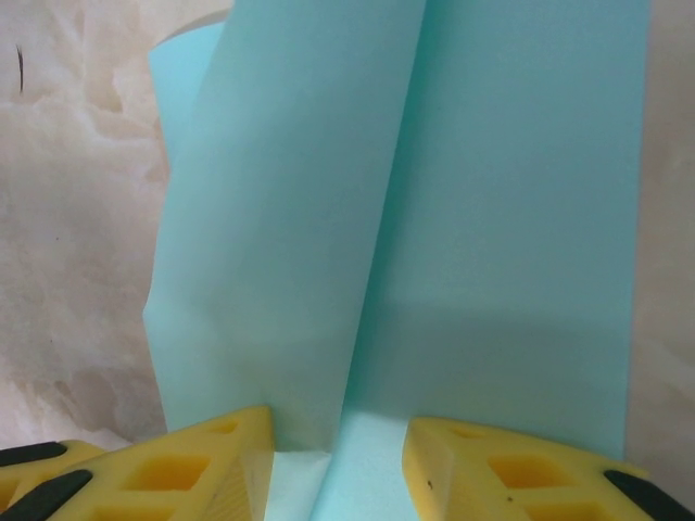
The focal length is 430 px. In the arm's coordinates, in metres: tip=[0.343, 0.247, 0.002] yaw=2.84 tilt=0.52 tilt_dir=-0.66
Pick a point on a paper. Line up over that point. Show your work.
Paper: at (488, 216)
Spot straight below the gripper: (350, 426)
Gap right in the picture ≈ 0.026 m
Gap up in the picture ≈ 0.049 m
Picture right, in the arm's axes = (cos(yaw), sin(yaw)) = (cos(2.84), sin(2.84)) = (-0.955, 0.297)
Picture up, in the arm's axes = (-sin(yaw), cos(yaw)) = (-0.297, -0.955)
Move = gap right × picture right + gap up × picture up = 0.026 × (-0.955, 0.297) + 0.049 × (-0.297, -0.955) = (-0.039, -0.039) m
New position = tip + move = (0.343, 0.247) + (-0.039, -0.039) = (0.304, 0.208) m
Distance to move = √((-0.039)² + (-0.039)²) = 0.055 m
Lined up to begin with (within 0.02 m)? 0.055 ≥ 0.02, so no
